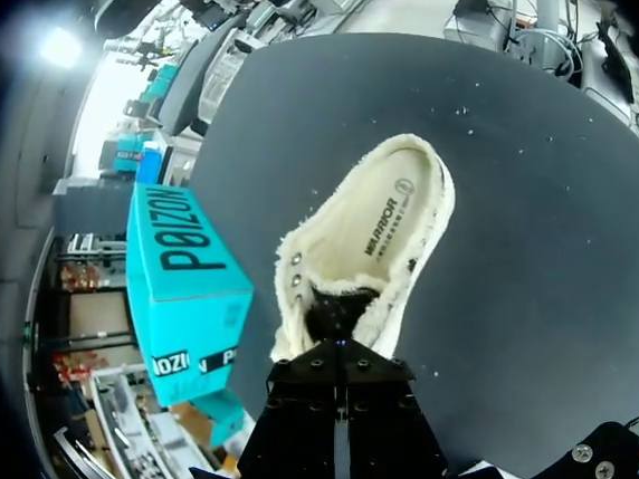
[request] How far is the shoe at (372, 242) from me, looking through this camera? (in cm) Answer in JSON.
[reply] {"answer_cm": 19.3}
[request] Depth reading at the surface at (213, 386)? (in cm) Answer in JSON.
[reply] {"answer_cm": 37.2}
[request] How far is it from the shoe at (372, 242) over to the surface at (267, 315)? (in cm) Answer in JSON.
[reply] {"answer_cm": 19.5}
[request] Say which is nearer to the lens: the surface at (267, 315) or the surface at (430, 343). Answer in JSON.
[reply] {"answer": "surface at (430, 343)"}
[request] How far apart, point to point, are the surface at (452, 96) and the surface at (213, 386)? (in cm) Answer in JSON.
[reply] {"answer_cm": 58.6}
[request] distance camera the surface at (523, 249)
(in cm) Answer in JSON.
[reply] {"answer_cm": 13.4}
[request] Which sits closer to the camera, the surface at (452, 96) or the surface at (229, 304), in this frame? Answer in JSON.
[reply] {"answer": "surface at (452, 96)"}
